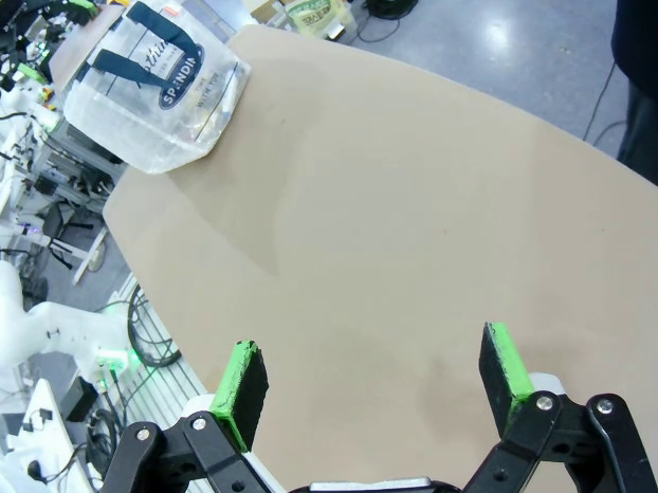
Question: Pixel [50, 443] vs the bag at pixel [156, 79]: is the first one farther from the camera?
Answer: yes

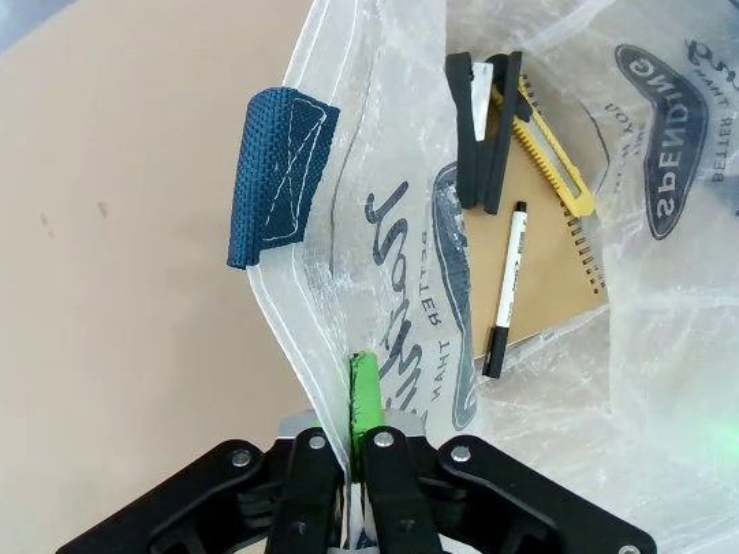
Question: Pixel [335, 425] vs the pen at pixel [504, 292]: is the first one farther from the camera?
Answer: no

